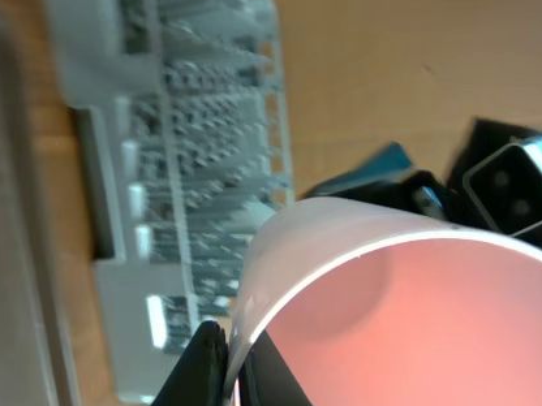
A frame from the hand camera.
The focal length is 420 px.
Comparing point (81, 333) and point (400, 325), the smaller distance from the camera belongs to point (400, 325).
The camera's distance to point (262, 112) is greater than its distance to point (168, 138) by 443 mm.
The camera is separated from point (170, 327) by 405 mm.
